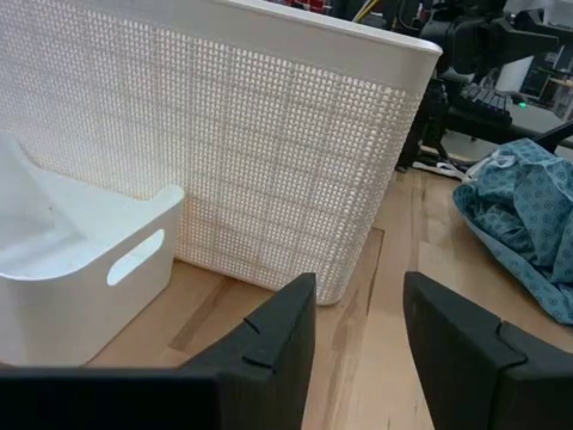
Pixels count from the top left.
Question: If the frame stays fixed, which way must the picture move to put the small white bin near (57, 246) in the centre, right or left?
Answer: right

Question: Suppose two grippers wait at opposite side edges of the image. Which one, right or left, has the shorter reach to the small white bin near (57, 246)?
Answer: left

